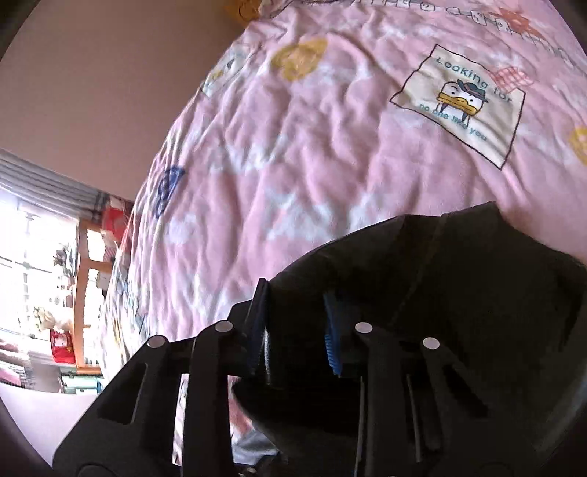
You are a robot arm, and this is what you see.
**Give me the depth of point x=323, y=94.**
29.4 cm.

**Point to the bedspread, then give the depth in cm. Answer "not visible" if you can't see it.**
x=330, y=146, 26.9 cm

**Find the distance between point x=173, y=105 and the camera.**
Approximately 101.6 cm.

